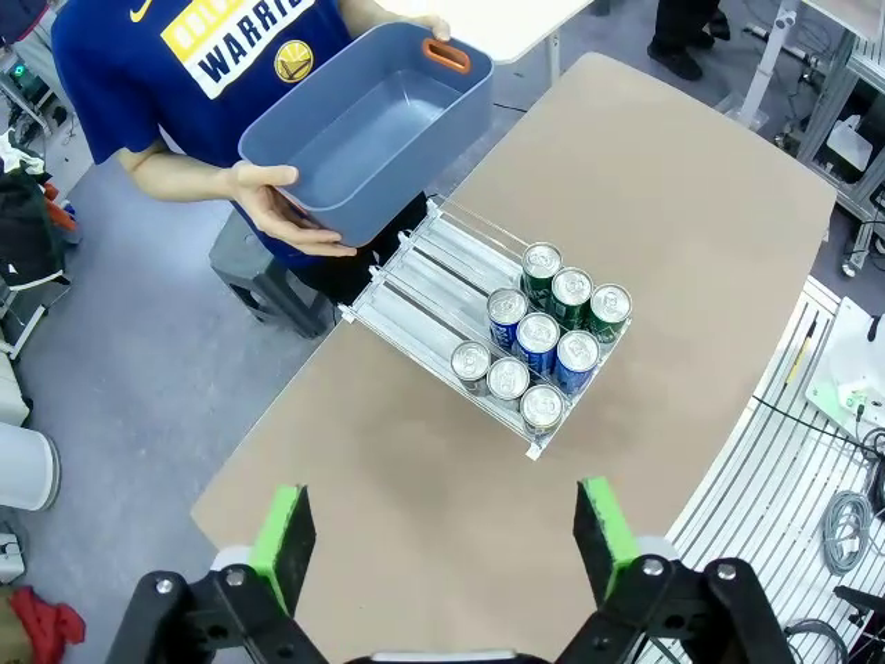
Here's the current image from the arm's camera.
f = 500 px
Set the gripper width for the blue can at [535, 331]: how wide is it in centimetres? 4.6 cm.
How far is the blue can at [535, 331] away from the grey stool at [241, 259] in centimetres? 117.7 cm.
